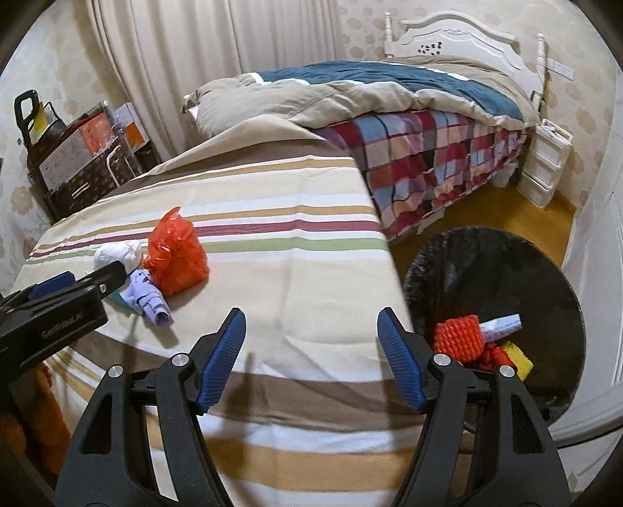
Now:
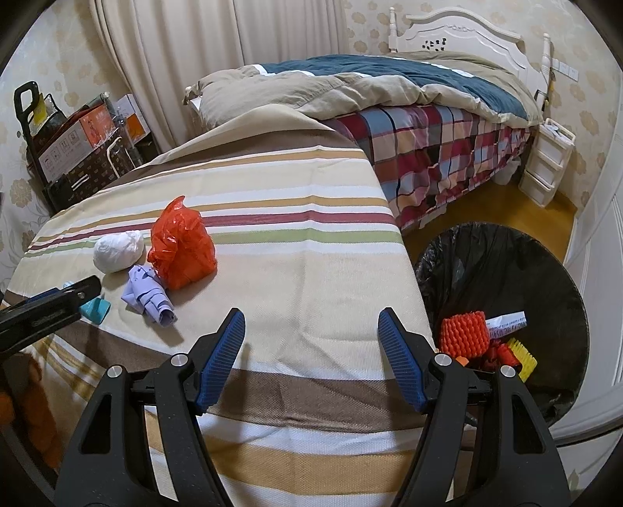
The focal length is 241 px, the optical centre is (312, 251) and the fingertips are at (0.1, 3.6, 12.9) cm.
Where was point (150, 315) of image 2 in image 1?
[148, 317]
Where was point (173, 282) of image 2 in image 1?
[166, 289]
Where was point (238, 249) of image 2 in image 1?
[229, 257]
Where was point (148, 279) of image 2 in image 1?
[147, 282]
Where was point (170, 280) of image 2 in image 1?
[164, 287]
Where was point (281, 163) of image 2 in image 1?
[272, 174]
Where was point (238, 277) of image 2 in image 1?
[229, 283]
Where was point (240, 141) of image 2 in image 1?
[233, 152]
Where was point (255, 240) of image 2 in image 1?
[245, 249]
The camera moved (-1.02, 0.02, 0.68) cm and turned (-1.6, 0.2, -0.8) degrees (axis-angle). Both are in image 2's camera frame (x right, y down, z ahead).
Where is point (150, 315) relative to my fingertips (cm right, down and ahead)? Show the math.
In image 1: (148, 317)
Lens distortion: too large to triangulate
Estimated depth ≈ 11.9 cm
Right of the camera ≈ -9.9 cm
Down from the camera ≈ 3.9 cm
From the fingertips = (right, down, depth) - fingertips = (-9.9, 3.9, 11.9) - (0.1, 3.6, 12.9) = (-10.0, 0.3, -1.0) cm
Would the fingertips close on that exact spot? no
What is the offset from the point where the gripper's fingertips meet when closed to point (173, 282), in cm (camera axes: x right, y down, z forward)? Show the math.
In image 1: (166, 289)
Lens distortion: too large to triangulate
Estimated depth ≈ 14.4 cm
Right of the camera ≈ -9.6 cm
Down from the camera ≈ 2.1 cm
From the fingertips = (right, down, depth) - fingertips = (-9.6, 2.1, 14.4) - (0.1, 3.6, 12.9) = (-9.7, -1.5, 1.5) cm
Would the fingertips close on that exact spot? no
